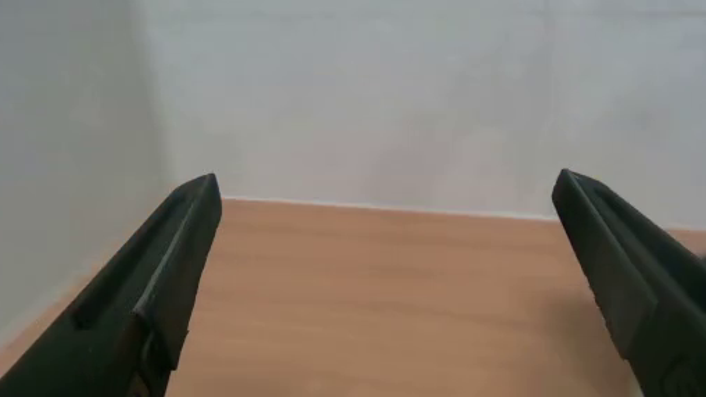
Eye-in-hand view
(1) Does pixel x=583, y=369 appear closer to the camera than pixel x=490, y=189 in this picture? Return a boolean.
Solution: True
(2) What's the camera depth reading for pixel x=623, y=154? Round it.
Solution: About 88 cm.
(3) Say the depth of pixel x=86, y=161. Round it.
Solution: About 80 cm.
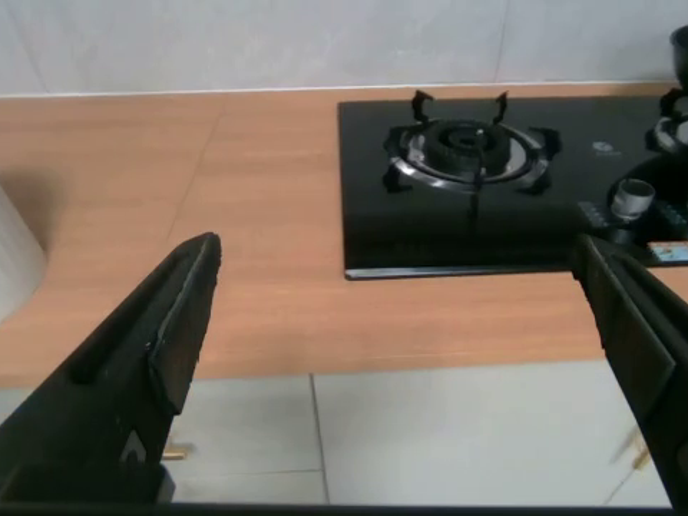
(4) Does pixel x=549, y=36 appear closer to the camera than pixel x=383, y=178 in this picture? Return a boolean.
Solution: False
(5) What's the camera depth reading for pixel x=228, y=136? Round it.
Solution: About 72 cm.
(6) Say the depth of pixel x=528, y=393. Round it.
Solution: About 45 cm.
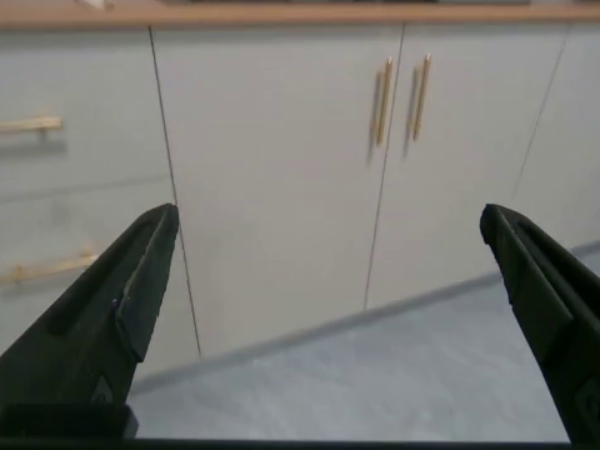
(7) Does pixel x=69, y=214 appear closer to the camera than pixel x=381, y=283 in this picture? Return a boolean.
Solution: True
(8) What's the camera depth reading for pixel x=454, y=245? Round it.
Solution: About 115 cm.
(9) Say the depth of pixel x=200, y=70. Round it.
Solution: About 65 cm.
